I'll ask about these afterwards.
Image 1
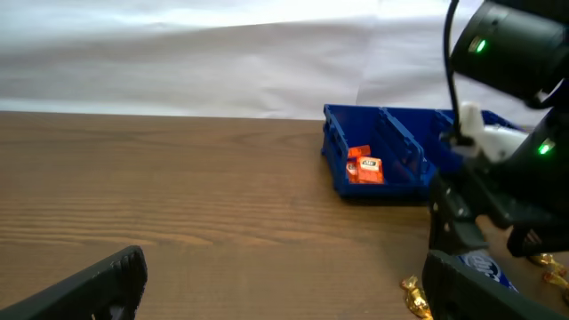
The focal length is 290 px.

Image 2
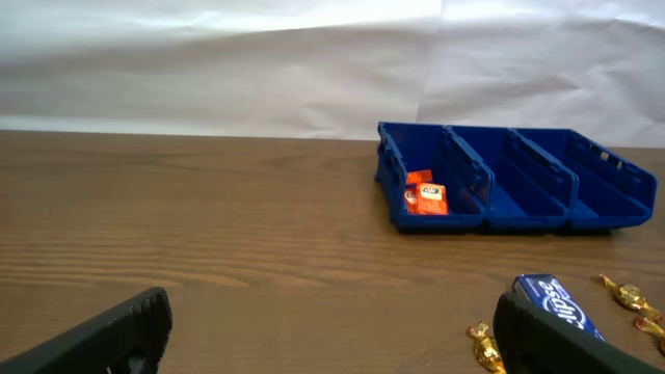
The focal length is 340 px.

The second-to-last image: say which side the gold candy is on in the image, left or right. Right.
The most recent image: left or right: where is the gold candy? Right.
